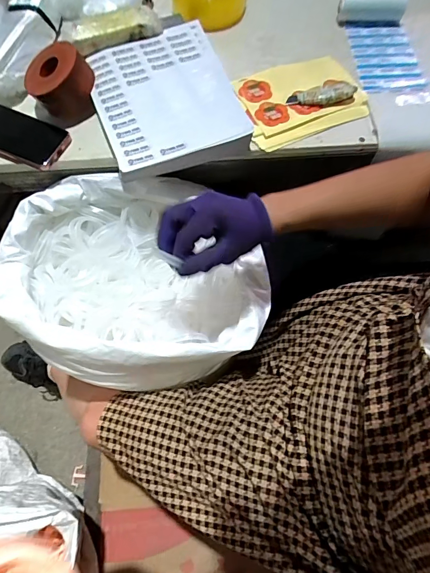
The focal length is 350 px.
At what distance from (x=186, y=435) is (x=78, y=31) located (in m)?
0.638

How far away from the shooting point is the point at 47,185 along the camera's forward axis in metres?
0.596

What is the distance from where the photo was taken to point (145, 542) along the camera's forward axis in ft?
2.409

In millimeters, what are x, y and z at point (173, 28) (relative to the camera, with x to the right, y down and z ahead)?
(-71, -436, 601)

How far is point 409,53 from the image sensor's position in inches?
24.86

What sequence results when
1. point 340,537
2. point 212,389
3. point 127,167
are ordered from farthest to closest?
point 212,389
point 127,167
point 340,537

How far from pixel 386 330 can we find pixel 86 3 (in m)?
0.729

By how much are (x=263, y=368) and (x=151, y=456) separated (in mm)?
252

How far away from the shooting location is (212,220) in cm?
37.7

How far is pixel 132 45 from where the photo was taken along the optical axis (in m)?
0.585

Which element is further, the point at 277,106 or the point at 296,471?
the point at 277,106

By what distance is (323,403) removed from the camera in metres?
0.409

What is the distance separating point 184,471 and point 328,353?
0.251 m

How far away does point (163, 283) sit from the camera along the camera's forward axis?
0.601 metres

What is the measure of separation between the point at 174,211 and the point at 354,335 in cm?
25.4

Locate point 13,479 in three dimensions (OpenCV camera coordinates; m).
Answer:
(-0.479, 0.460, 0.845)

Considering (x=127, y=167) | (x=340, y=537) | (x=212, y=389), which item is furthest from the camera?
(x=212, y=389)

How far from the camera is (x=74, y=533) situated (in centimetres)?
57.9

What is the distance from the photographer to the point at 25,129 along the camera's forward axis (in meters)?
0.583

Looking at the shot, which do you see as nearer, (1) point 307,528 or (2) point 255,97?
(1) point 307,528

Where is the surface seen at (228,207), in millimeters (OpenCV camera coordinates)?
(15, -86, 384)

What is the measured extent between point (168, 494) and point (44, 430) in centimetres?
61.6

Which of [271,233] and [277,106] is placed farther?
[277,106]
